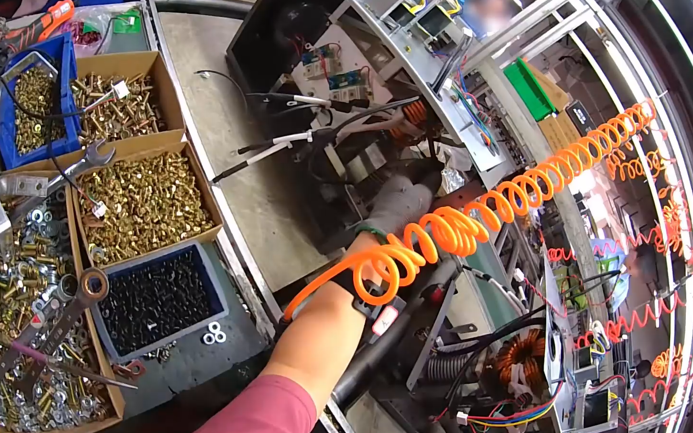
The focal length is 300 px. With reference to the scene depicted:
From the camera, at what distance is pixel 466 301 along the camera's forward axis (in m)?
0.81

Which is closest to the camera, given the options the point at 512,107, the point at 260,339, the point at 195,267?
the point at 195,267

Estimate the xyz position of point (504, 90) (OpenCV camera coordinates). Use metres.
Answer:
(0.435, -0.339, 0.661)

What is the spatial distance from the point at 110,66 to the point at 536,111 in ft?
3.09

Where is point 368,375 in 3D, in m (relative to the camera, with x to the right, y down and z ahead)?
(0.044, 0.277, 0.460)

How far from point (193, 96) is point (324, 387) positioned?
0.51 m

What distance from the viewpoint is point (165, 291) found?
268 millimetres

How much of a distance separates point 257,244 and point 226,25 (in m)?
0.58

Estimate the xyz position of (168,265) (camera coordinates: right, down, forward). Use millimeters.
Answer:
(-194, 54, 277)

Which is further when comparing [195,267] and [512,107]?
[512,107]

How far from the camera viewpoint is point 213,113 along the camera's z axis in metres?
0.47

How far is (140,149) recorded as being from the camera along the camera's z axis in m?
0.30

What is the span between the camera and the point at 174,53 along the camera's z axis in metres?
0.46

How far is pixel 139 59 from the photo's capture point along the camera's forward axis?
1.045 ft

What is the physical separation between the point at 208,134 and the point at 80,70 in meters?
0.26

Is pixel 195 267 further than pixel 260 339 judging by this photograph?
No

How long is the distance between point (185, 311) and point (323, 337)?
0.15 m

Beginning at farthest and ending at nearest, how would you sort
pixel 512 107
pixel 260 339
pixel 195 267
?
pixel 512 107, pixel 260 339, pixel 195 267

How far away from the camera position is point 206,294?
29.3cm

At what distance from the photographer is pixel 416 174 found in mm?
362

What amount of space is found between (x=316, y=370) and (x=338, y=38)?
0.51 metres

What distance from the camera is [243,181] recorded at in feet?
1.49
